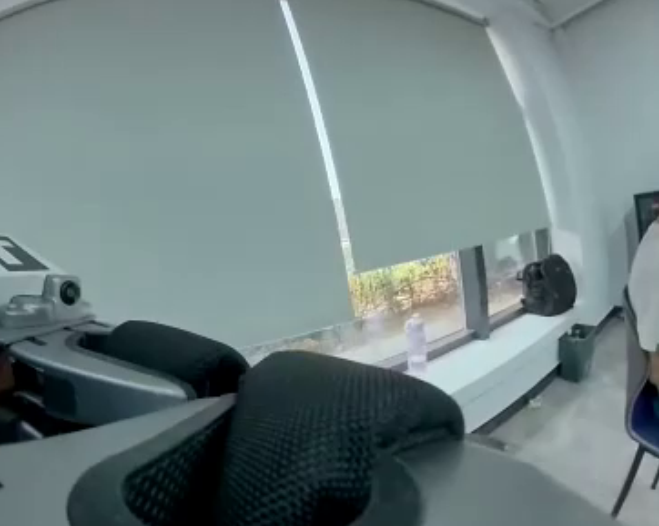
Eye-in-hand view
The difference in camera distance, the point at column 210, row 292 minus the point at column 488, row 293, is -96.9 cm.
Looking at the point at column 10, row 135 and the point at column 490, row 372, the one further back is the point at column 490, row 372.
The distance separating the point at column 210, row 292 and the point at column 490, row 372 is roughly 139.9 cm.
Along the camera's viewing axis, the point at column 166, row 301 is 90.9 cm out.
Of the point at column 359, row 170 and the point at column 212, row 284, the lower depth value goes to the point at column 212, row 284.
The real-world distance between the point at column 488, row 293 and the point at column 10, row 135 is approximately 290.9 cm.
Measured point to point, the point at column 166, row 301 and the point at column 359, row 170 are 101.9 cm apart.
